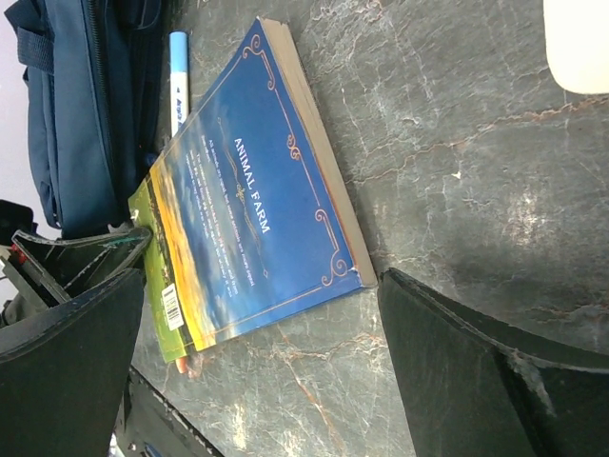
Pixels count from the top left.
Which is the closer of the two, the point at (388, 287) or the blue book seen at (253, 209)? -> the point at (388, 287)
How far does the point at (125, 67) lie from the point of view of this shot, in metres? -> 0.295 metres
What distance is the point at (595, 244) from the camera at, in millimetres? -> 123 millimetres
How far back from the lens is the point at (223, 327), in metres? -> 0.251 metres
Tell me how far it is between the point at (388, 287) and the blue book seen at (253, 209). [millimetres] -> 103 millimetres
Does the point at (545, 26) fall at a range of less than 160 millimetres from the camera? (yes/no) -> yes
